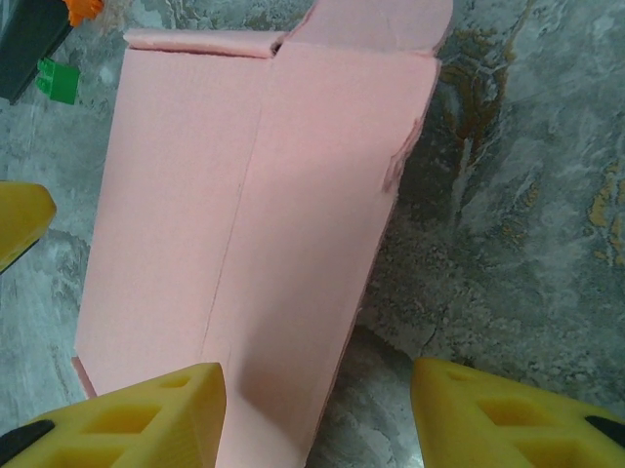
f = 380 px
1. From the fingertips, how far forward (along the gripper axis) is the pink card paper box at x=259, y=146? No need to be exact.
3 centimeters or so.
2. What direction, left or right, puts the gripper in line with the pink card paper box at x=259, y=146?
Pretty sure it's left.
